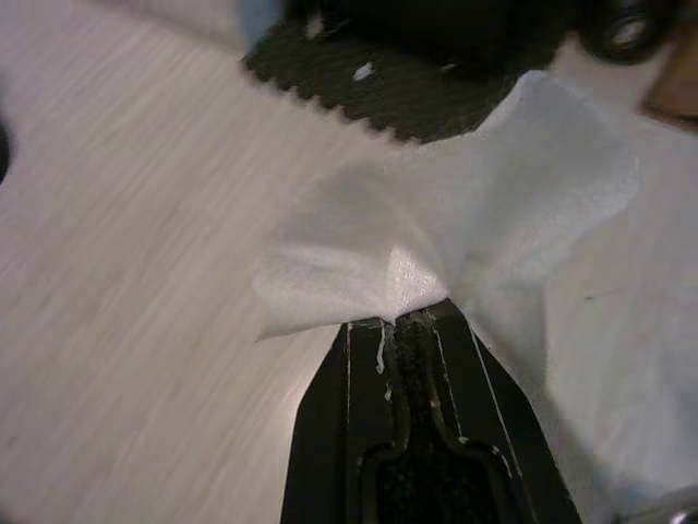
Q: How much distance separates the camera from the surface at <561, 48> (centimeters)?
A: Roughly 92.3 centimeters.
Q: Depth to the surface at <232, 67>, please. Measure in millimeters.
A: The surface at <232, 67> sits about 988 millimeters away.
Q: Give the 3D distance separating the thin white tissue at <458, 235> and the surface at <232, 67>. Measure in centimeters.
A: roughly 102.5 centimeters
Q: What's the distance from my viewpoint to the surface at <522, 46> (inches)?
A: Somewhere near 32.2 inches.
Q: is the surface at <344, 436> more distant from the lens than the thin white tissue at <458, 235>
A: no
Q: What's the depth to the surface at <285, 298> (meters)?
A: Looks like 0.101 meters.
